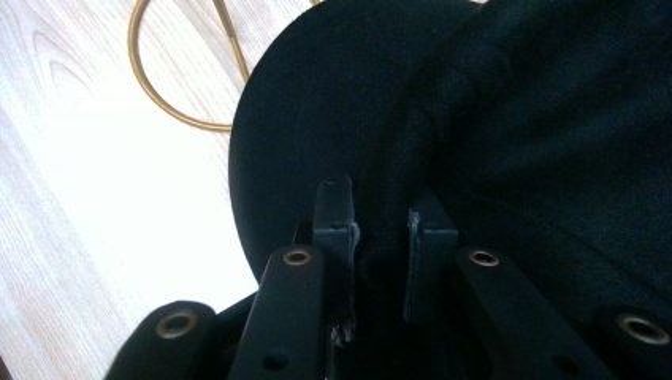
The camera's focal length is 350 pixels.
Let me know the depth of the spot at pixel <431, 227>. No need to be exact. -> approx. 78 millimetres
distance camera the spot at pixel <365, 235>
No need to be exact. -> approx. 88 millimetres
Which is the more distant of the spot at pixel <286, 178> and the spot at pixel <222, 205>? -> the spot at pixel <222, 205>
the depth at the spot at pixel <54, 22>? No need to be exact. -> approx. 272 millimetres
Can you tell how far the spot at pixel <263, 98> is from the camera? No need to be exact. -> approx. 159 millimetres
From where this photo was taken, how far away is the spot at pixel <336, 190>? No need to be exact. -> approx. 102 millimetres
